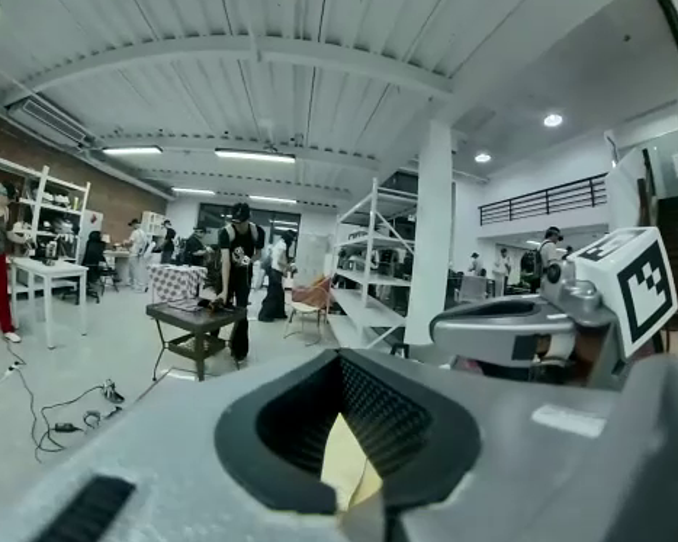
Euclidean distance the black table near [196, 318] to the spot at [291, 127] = 2.6 meters.
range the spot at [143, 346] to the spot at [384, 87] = 3.8 meters.
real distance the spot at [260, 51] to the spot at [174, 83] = 1.4 meters.
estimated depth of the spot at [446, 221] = 1.9 meters.
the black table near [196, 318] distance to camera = 1.4 meters.
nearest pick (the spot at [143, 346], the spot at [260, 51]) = The spot at [260, 51].
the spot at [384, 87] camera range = 1.8 meters.
